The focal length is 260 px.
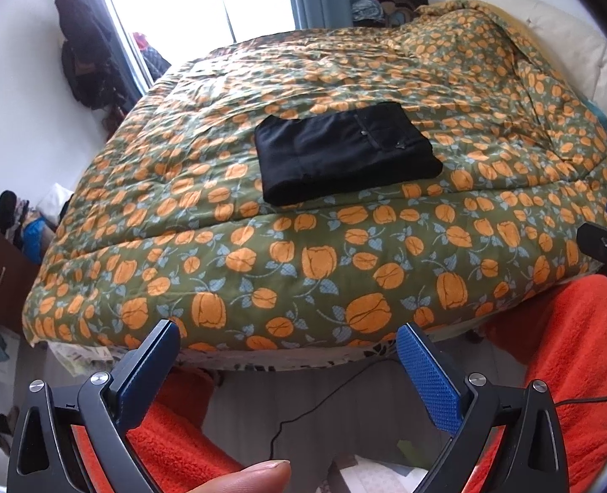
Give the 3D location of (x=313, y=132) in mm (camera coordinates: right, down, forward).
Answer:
(22, -214, 458)

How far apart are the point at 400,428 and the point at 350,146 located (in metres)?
0.71

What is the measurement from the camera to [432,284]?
11.90 inches

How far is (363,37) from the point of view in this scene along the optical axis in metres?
1.09

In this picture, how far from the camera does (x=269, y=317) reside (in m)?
0.30

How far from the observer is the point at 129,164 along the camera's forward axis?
57.5cm

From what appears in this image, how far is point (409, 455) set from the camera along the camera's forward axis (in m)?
0.49

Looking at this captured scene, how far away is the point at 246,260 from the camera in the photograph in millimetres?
344

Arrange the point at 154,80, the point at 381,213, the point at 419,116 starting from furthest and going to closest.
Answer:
the point at 154,80 → the point at 419,116 → the point at 381,213

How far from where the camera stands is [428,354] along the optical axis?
0.268 ft

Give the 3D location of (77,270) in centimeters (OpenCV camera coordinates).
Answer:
(-47.7, 5.0, 39.6)

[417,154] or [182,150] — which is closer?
[417,154]

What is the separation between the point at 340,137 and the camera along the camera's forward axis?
1.423 ft

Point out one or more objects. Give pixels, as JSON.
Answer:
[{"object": "pillow", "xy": [564, 46]}, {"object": "black cable", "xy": [330, 395]}]

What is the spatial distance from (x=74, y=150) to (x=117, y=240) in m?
2.09

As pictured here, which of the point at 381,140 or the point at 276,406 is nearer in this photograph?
the point at 381,140

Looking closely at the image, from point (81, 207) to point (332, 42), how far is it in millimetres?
1318

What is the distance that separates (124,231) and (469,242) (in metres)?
0.60
